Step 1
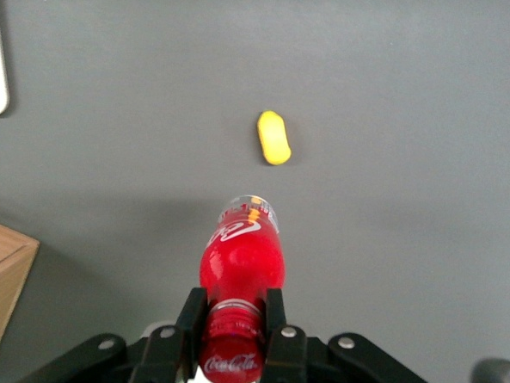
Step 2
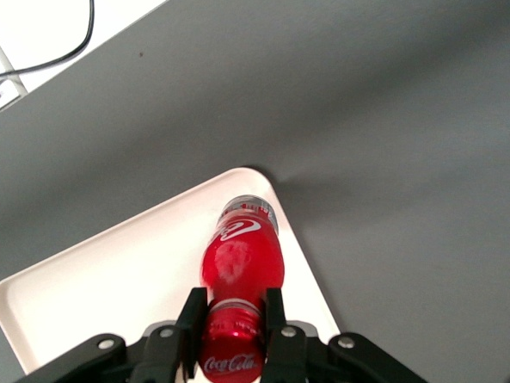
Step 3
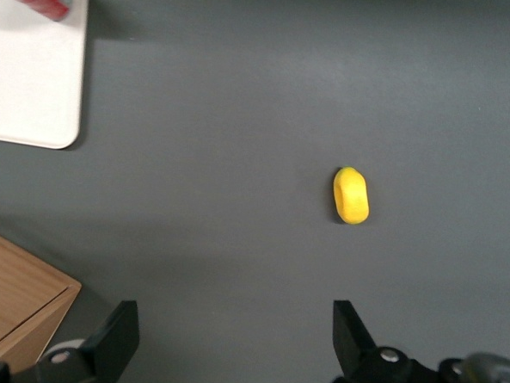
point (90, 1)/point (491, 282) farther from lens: Point (491, 282)
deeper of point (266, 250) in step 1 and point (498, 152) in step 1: Point (498, 152) in step 1
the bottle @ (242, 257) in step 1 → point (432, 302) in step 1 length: 0.648 m
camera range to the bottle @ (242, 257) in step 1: 0.178 m
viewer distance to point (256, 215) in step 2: 0.229 m
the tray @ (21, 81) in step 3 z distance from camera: 0.478 m
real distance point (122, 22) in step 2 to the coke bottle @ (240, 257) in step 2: 0.323 m
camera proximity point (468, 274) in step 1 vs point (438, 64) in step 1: Point (438, 64) in step 1
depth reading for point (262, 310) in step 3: 0.554 m
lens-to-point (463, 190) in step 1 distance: 0.605 m
